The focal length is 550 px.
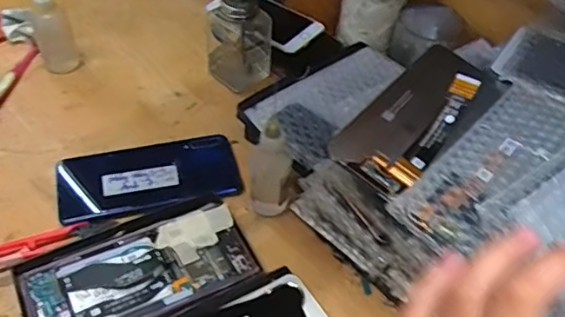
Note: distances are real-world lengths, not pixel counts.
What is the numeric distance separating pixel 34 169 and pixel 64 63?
14.5 cm

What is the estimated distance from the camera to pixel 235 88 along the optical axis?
24.01 inches

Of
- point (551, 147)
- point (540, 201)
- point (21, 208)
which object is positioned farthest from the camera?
point (21, 208)

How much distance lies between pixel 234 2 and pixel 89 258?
0.914 feet

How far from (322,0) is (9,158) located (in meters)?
0.42

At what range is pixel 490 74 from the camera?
1.399ft

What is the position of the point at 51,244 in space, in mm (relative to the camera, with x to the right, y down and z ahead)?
(-183, 68, 452)

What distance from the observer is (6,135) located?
0.53 meters

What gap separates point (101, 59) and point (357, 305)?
38.8 cm

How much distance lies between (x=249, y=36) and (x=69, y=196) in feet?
0.77

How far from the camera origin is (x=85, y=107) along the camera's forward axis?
1.865ft

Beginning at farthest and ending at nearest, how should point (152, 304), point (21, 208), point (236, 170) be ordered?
point (236, 170)
point (21, 208)
point (152, 304)

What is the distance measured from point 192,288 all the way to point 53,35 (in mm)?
329

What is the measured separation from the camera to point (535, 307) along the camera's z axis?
230 millimetres

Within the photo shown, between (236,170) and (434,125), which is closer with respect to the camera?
(434,125)

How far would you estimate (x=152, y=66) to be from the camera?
61.8 cm

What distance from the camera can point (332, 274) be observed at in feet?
1.51

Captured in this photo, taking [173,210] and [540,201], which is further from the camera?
[173,210]

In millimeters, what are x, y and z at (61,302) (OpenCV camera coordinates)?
(-158, 103, 407)

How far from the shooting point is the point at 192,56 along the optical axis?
2.062ft

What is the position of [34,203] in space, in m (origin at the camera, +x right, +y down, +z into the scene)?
(-0.209, 0.038, 0.480)

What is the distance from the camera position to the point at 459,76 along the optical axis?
38.5 centimetres

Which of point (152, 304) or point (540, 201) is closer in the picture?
point (540, 201)
